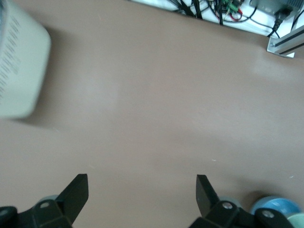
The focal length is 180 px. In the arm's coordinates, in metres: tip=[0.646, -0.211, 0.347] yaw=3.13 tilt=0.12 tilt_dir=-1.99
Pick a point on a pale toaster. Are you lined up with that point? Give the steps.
Pale toaster: at (19, 66)
Spot straight below the gripper: (144, 141)
Error right in the picture ≈ -0.256 m
Error up in the picture ≈ 0.176 m
Picture right, in the arm's axes = (cos(yaw), sin(yaw)) = (cos(3.13), sin(3.13)) = (-1.000, 0.012)
Picture up, in the arm's axes = (-sin(yaw), cos(yaw)) = (-0.012, -1.000)
Move = error right × picture right + error up × picture up = -0.256 × (-1.000, 0.012) + 0.176 × (-0.012, -1.000) = (0.254, -0.179) m
Target = tip + move = (0.646, -0.211) + (0.254, -0.179) = (0.900, -0.390) m
Distance to move = √(0.254² + (-0.179)²) = 0.311 m
Lined up (within 0.02 m)? 0.311 ≥ 0.02, so no
